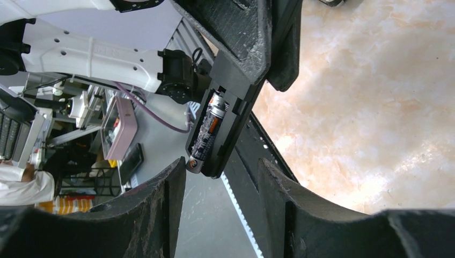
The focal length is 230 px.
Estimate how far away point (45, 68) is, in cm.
34.4
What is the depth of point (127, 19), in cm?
63.8
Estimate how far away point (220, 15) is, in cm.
12.1
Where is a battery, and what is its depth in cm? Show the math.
Location: (215, 113)
Endpoints: (193, 172), (221, 96)
Apparent size = sqrt((221 - 193)^2 + (172 - 96)^2) = 81 px
Real size: about 4.9 cm
Depth = focal length * real size / apparent size = 230 * 4.9 / 81 = 13.9 cm
